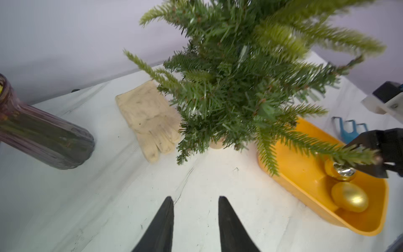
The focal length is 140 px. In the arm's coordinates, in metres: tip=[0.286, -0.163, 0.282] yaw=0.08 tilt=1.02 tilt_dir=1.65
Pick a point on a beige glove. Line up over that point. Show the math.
Beige glove: at (150, 118)
Spot straight below the gripper: (197, 213)
Gap right in the image ~ -0.141 m
Gap up in the image ~ 0.231 m
Image right, in the arm's axes = (cos(yaw), sin(yaw)) = (cos(0.08), sin(0.08)) = (0.997, 0.080)
Image up, in the arm's axes = (-sin(yaw), cos(yaw)) = (-0.080, 0.997)
Move = gap right * image right + gap up * image up = -0.141 * (0.997, 0.080) + 0.231 * (-0.080, 0.997) = (-0.159, 0.219) m
Target = tip + move = (0.286, -0.163) + (-0.159, 0.219) = (0.127, 0.056) m
Distance to move = sqrt((-0.159)**2 + 0.219**2) = 0.271 m
Lined up to begin with (within 0.02 m)? 0.271 >= 0.02, so no
